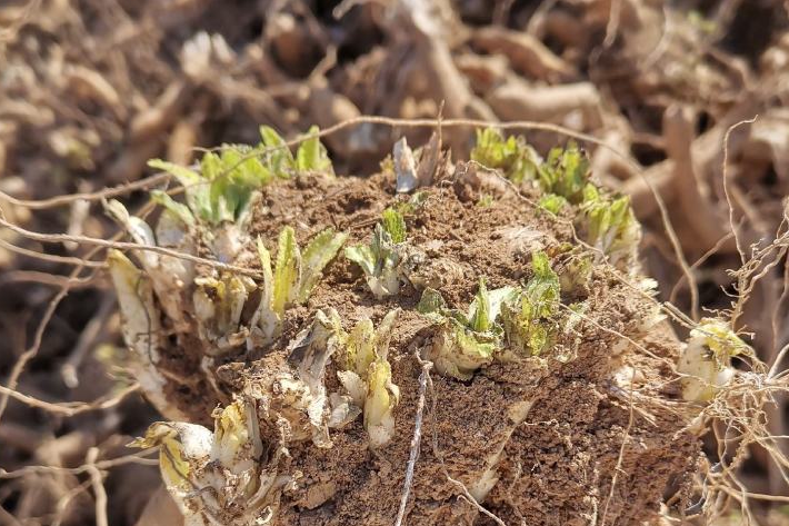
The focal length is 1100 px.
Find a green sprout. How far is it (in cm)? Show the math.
Location: (236, 176)
Edges: (160, 205), (321, 145)
Apparent span = sqrt((321 - 160)**2 + (205 - 145)**2) = 172 px
True span ~ 3.3 cm
Depth = focal length * true span / apparent span = 1100 * 3.3 / 172 = 21.1 cm
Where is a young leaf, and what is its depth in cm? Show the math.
Location: (318, 260)
Edges: (296, 300), (333, 230)
Apparent span = sqrt((333 - 296)**2 + (300 - 230)**2) = 79 px
True span ~ 1.4 cm
Depth = focal length * true span / apparent span = 1100 * 1.4 / 79 = 19.5 cm
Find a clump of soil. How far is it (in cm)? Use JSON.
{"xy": [481, 434], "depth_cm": 19.4}
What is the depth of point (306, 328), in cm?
19.6
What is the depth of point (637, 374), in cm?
20.4
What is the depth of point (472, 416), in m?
0.194
